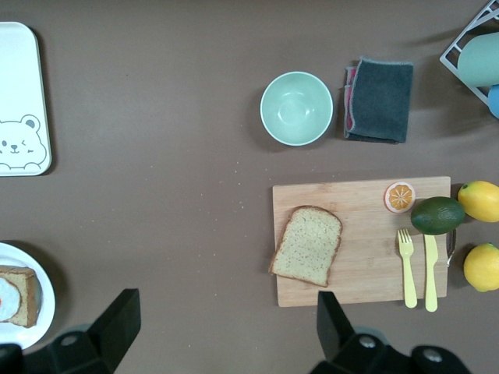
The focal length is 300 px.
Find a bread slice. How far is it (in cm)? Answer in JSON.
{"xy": [310, 238], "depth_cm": 55.3}
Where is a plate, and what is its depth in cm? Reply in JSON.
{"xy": [25, 336], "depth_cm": 58.4}
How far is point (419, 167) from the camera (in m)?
0.567
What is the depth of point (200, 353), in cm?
61.7
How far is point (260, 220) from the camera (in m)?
0.583
